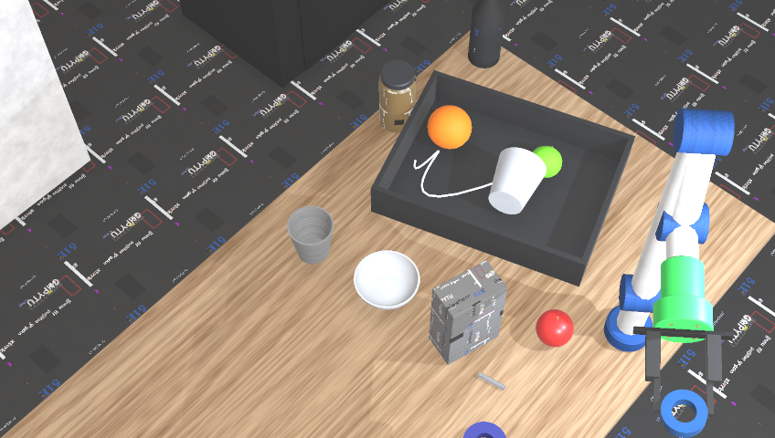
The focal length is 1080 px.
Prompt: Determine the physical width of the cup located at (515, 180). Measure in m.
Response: 0.08

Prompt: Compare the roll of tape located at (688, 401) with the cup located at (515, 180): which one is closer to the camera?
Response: roll of tape

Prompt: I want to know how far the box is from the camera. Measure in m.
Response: 1.69

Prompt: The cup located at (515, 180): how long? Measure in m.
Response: 0.12

